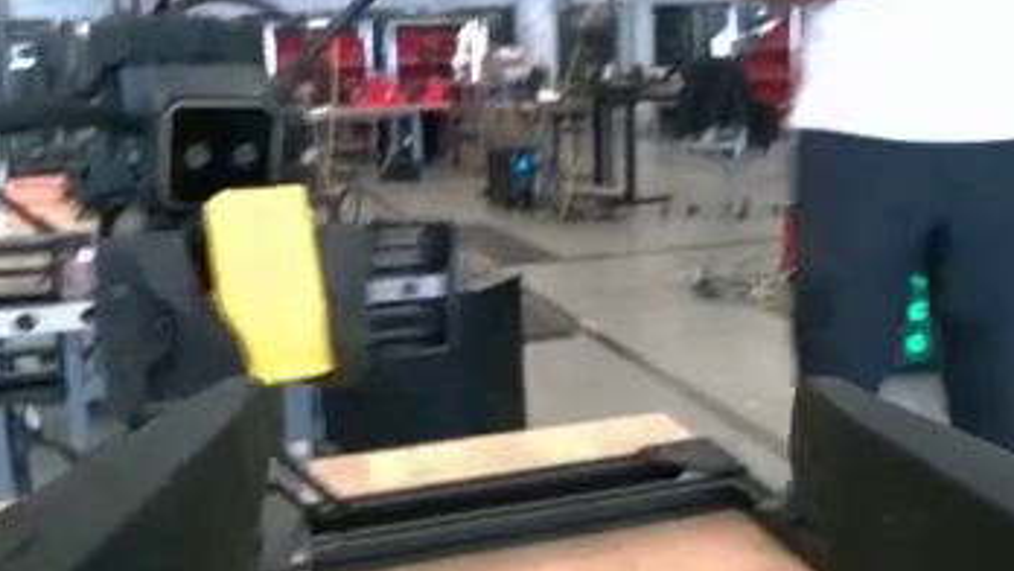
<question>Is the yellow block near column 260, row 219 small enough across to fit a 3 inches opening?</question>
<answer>yes</answer>
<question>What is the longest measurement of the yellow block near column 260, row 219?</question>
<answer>2.4 inches</answer>
